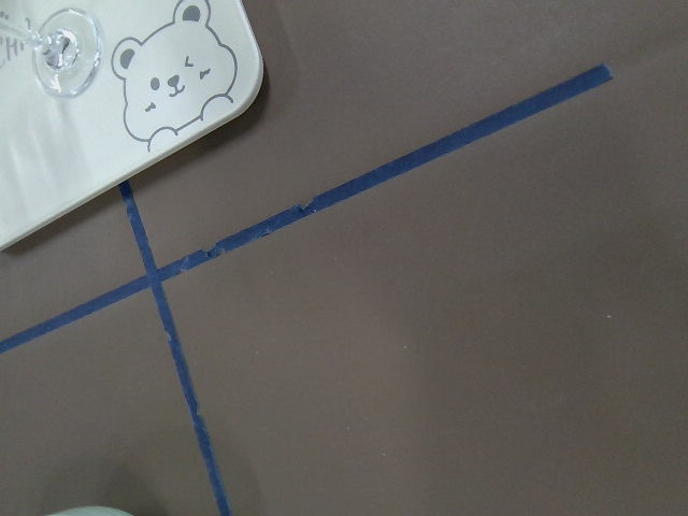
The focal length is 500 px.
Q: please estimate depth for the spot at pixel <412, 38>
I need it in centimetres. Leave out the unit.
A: 30.7
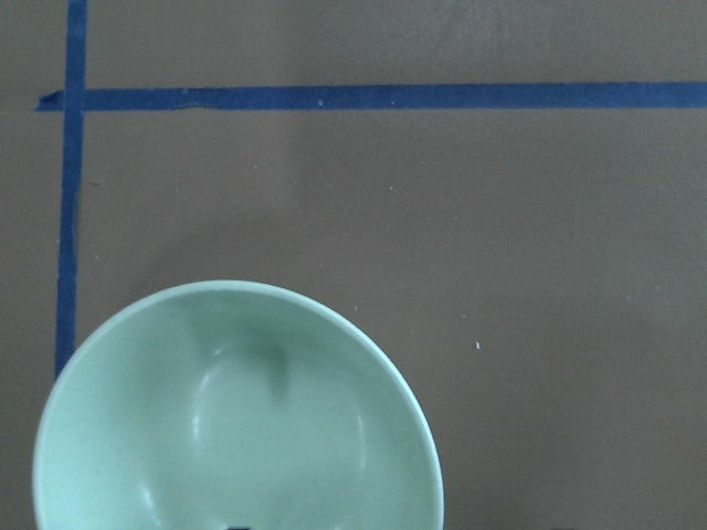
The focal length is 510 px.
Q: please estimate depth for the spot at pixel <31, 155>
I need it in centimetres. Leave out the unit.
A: 23.0
